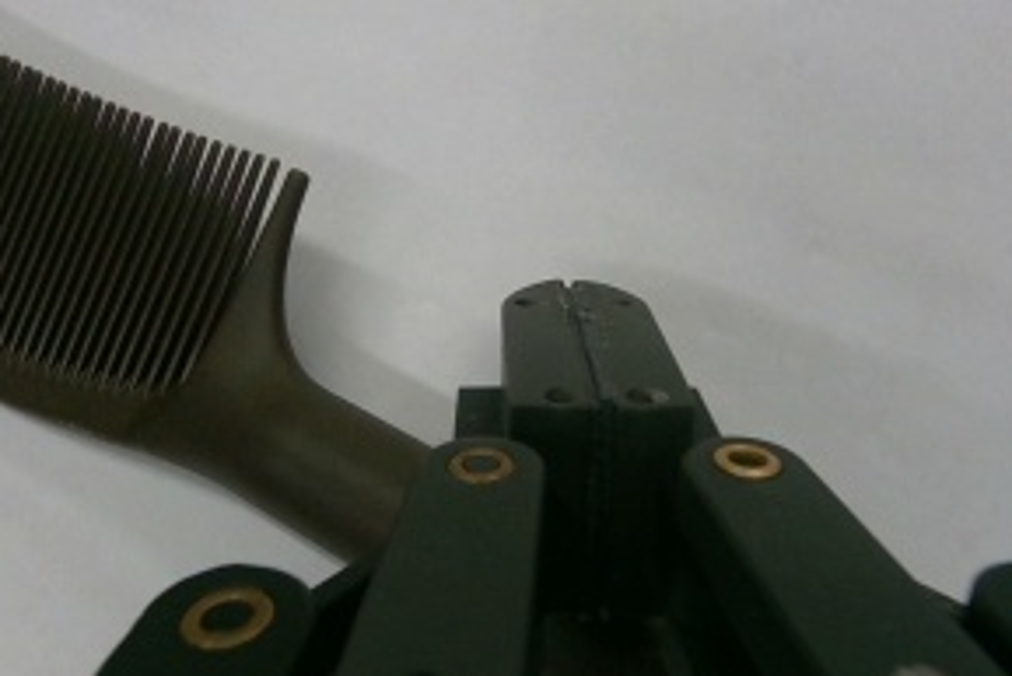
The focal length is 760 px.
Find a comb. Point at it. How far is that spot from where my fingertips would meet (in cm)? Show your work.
Where the fingertips would meet: at (573, 408), depth: about 11.2 cm
Comb: at (54, 236), depth: about 11.5 cm
Ahead = object depth - fingertip depth = 11.5 - 11.2 = 0.3 cm
Right of the fingertips: about -7.8 cm
Down from the fingertips: about -2.6 cm
Distance = sqrt(ahead^2 + right^2 + down^2) = sqrt(0.3^2 + (-7.8)^2 + (-2.6)^2) = 8.2 cm
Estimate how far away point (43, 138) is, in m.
0.118
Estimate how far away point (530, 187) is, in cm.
12.2
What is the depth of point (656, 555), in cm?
7.9
